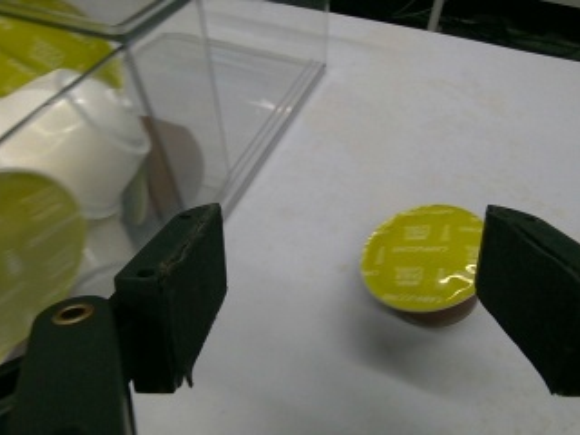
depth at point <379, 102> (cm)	28
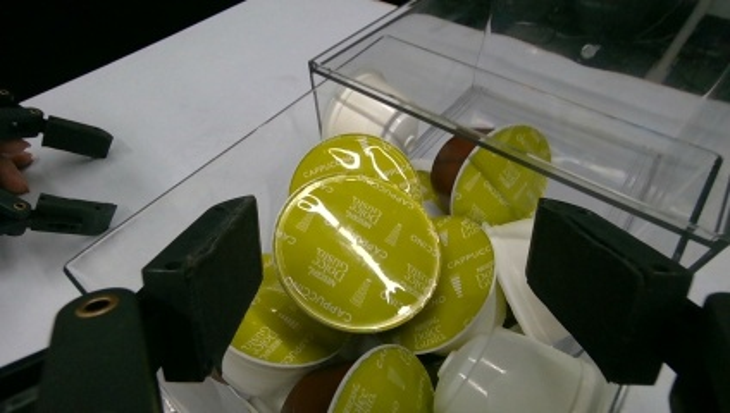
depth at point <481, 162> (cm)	14
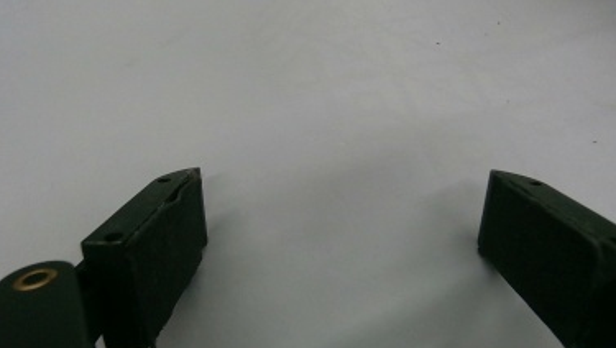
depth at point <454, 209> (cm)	16
